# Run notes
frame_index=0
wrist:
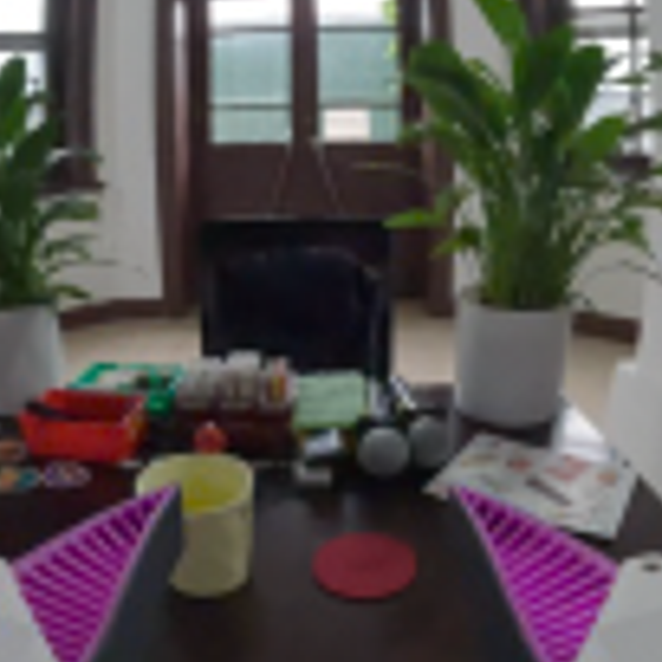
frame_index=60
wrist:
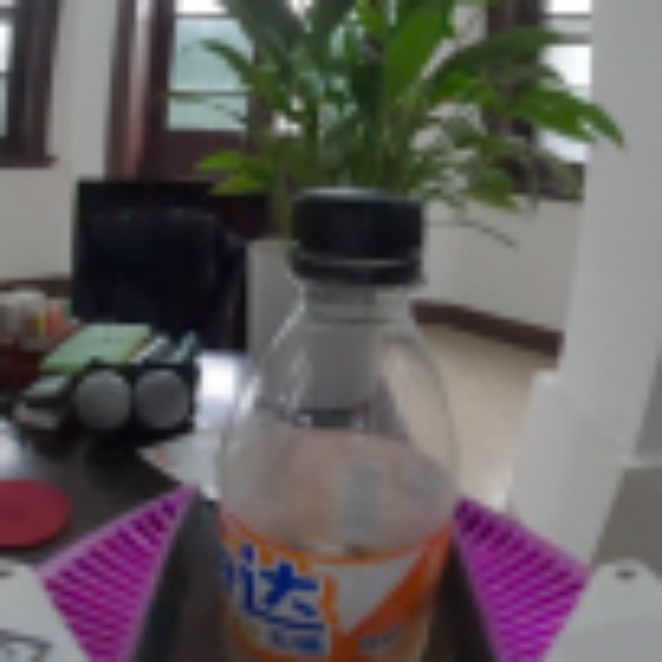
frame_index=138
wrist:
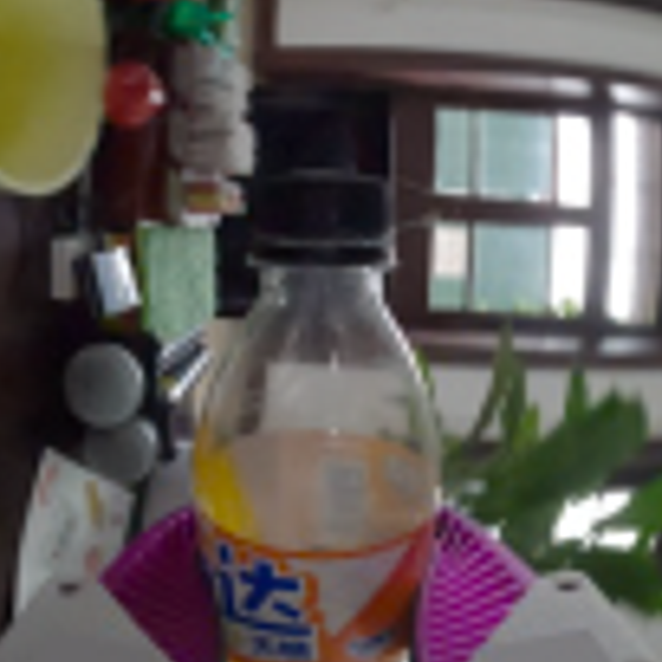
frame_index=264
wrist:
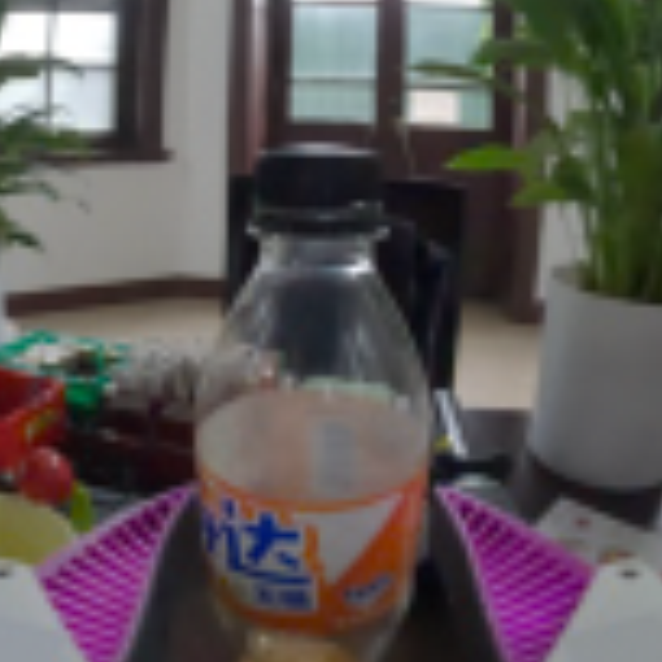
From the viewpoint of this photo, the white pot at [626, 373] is 386 millimeters away.
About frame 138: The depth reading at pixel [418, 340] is 3490 millimeters.
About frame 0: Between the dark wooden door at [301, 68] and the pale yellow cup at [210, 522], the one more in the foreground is the pale yellow cup.
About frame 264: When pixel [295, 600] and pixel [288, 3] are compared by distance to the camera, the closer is pixel [295, 600].
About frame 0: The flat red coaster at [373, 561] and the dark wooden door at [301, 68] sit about 3587 millimeters from each other.
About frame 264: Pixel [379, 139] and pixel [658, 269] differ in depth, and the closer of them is pixel [658, 269].
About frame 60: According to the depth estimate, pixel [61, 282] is 3509 millimeters from the camera.
